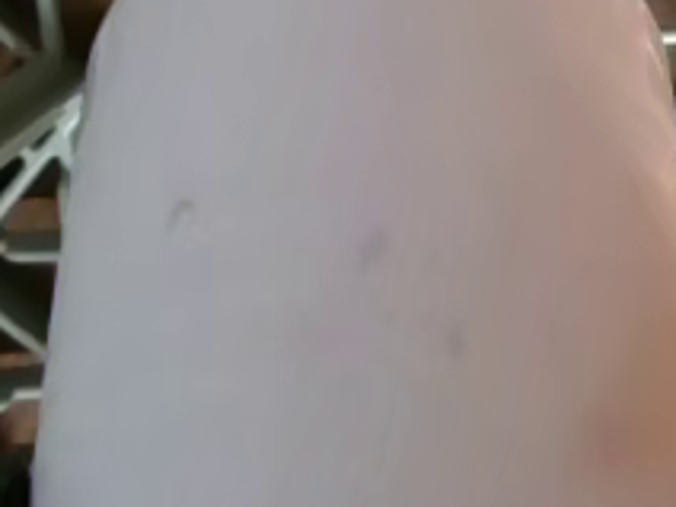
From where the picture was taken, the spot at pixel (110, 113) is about 9.9 centimetres away.
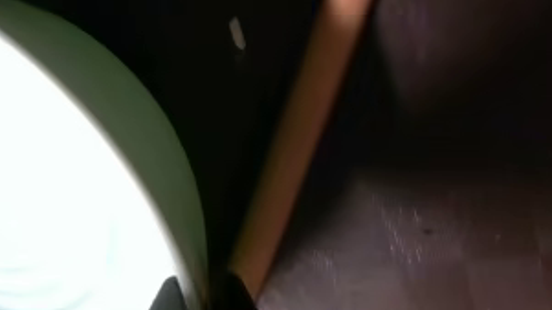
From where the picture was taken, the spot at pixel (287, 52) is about 11.3 centimetres away.
